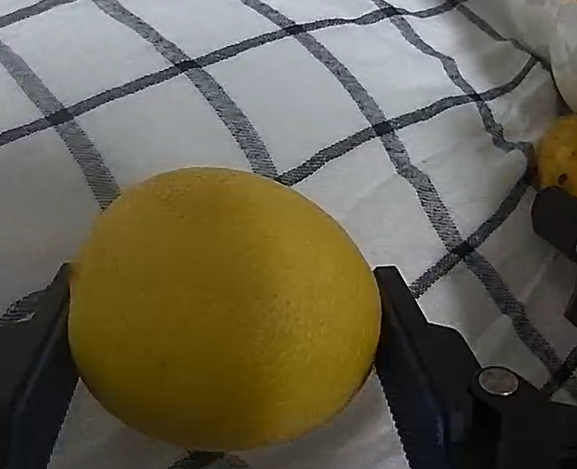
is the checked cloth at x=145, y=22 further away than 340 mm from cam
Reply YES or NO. NO
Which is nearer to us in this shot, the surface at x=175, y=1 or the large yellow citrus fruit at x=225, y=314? the large yellow citrus fruit at x=225, y=314
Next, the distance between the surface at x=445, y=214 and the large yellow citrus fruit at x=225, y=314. 129 mm
